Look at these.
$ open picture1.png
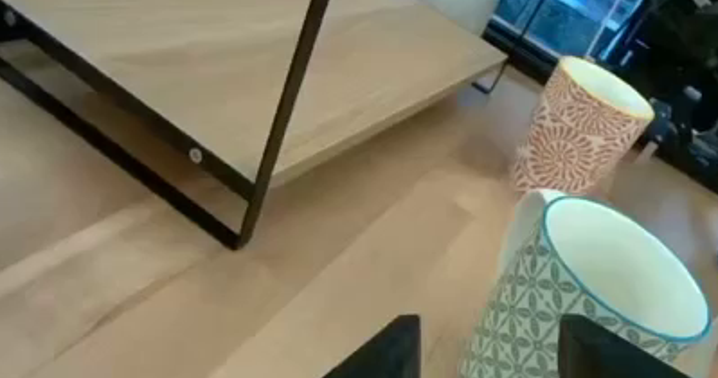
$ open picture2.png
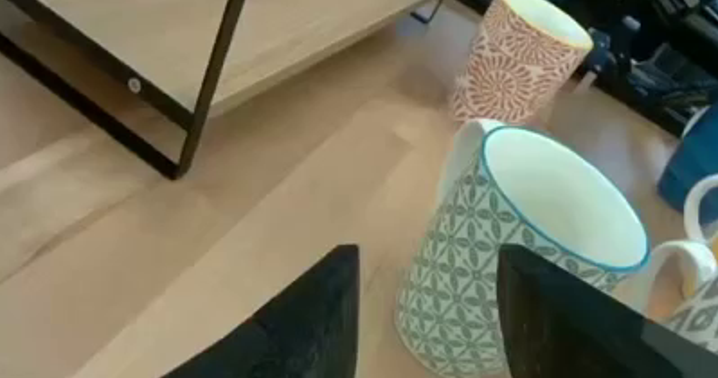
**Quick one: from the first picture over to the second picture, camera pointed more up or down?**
down

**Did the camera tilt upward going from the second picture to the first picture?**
yes

